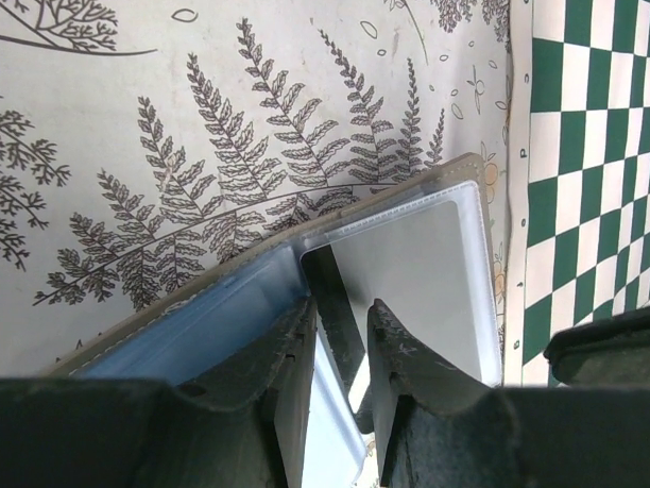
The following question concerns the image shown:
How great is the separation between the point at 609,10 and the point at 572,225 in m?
0.138

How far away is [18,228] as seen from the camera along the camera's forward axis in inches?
4.03

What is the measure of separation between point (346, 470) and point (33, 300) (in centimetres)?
12.1

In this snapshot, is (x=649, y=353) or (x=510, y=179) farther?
(x=510, y=179)

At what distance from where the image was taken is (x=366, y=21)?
158 mm

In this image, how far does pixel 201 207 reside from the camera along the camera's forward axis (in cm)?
12.9

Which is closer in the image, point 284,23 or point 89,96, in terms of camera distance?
point 89,96

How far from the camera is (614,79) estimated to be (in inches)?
11.91

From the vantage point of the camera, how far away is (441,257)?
0.155 metres

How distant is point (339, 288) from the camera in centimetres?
15.1

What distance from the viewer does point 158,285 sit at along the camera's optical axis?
0.124 metres

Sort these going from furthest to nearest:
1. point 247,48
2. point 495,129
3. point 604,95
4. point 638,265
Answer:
point 638,265, point 604,95, point 495,129, point 247,48

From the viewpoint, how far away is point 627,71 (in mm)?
316

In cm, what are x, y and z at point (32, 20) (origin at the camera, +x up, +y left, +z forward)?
(4.7, 6.2, 9.9)

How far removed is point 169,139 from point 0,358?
64 millimetres

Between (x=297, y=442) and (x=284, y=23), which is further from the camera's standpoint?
(x=284, y=23)

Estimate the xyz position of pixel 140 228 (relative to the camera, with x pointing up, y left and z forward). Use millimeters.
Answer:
(4, 47, 119)

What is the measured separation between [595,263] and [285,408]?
0.322 meters

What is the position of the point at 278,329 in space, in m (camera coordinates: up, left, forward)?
(-0.021, 0.011, 0.113)

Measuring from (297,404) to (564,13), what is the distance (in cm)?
25.8

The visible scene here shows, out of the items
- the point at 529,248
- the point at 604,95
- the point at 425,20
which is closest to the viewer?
the point at 425,20

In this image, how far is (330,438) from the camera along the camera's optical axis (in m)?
0.161

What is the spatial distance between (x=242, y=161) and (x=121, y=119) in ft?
0.112
